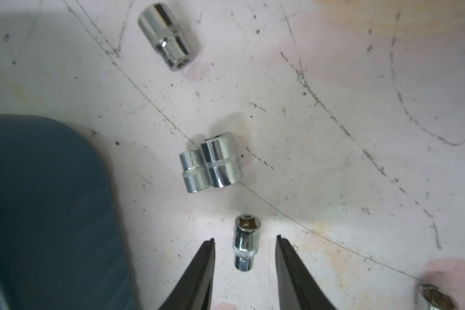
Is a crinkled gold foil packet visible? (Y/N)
N
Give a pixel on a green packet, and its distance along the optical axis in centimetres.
Not in frame
